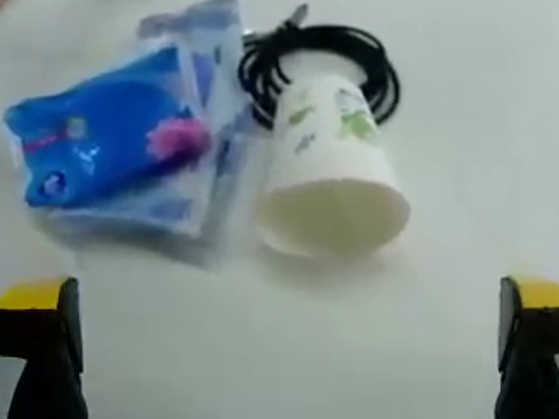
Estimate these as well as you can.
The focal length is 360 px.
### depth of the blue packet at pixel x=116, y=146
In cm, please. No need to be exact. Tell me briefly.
From the lens, the blue packet at pixel x=116, y=146 is about 21 cm away.

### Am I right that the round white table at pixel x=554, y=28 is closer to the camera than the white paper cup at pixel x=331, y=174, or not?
nope

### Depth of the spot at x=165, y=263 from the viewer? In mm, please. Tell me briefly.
The camera is separated from the spot at x=165, y=263 by 201 mm.

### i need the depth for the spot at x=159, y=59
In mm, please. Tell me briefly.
Relative to the camera, the spot at x=159, y=59 sits at a depth of 206 mm.

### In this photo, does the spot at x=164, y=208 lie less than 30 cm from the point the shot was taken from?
yep

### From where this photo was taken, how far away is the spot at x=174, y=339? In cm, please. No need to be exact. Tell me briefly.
In this image, the depth of the spot at x=174, y=339 is roughly 18 cm.

